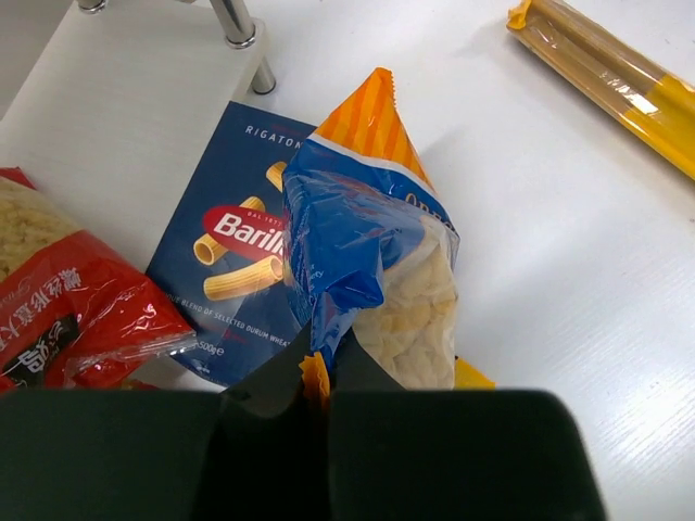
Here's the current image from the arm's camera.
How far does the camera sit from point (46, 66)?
385 millimeters
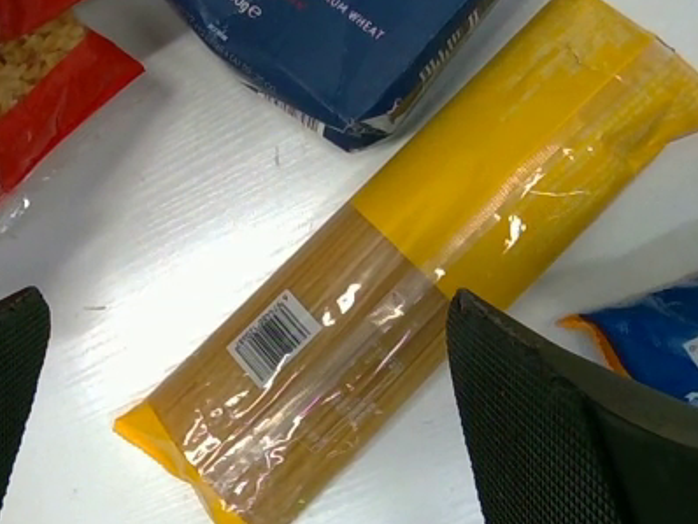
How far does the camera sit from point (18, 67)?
254 millimeters
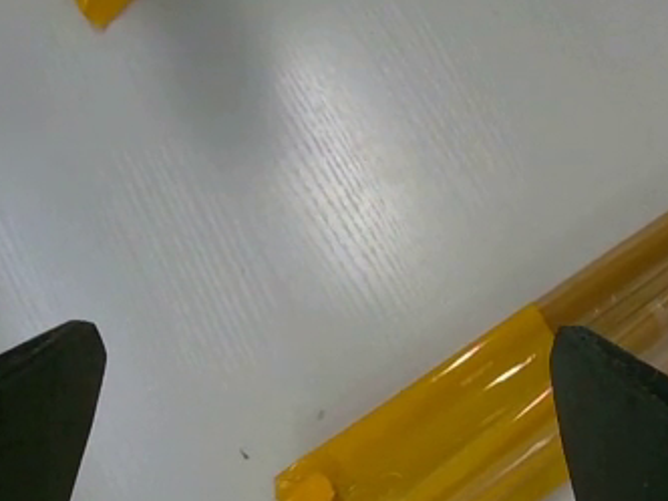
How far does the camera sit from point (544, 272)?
352 millimeters
